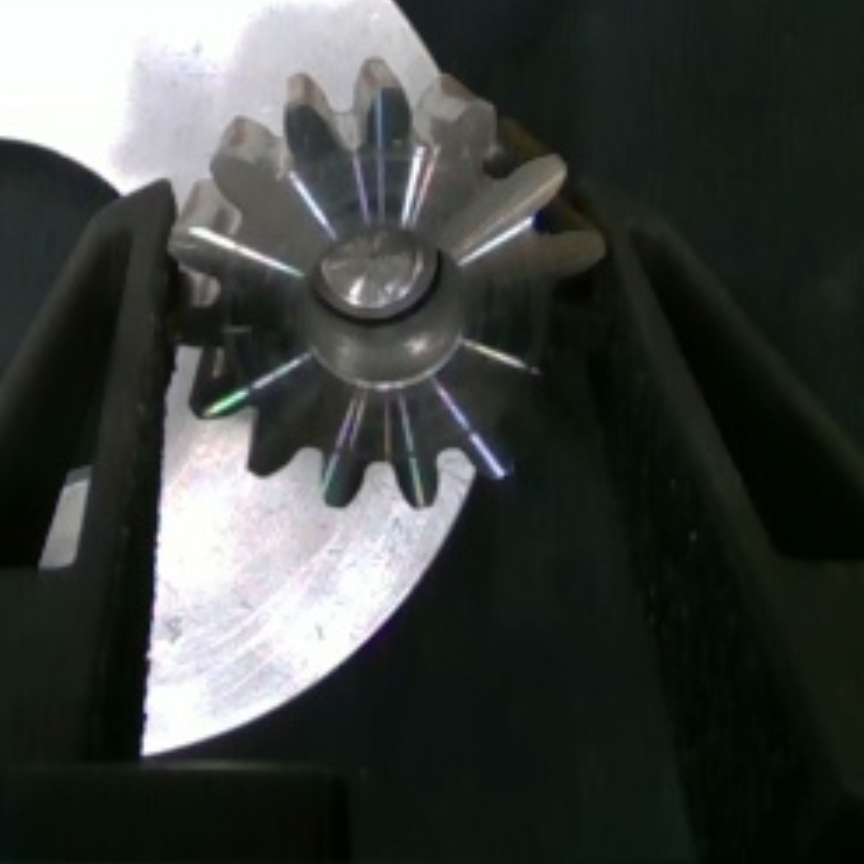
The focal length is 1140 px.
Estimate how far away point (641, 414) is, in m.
0.096
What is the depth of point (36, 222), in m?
0.160
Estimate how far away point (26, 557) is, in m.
0.084
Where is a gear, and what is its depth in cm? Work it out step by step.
Position in the image: (369, 257)
Opposite edges: (293, 457), (457, 86)
Span in pixels = sqrt((457 - 293)^2 + (457 - 86)^2) = 406 px
Real span ≈ 3.9 cm
Depth = focal length * real span / span in pixels = 1140 * 3.9 / 406 = 11.0 cm
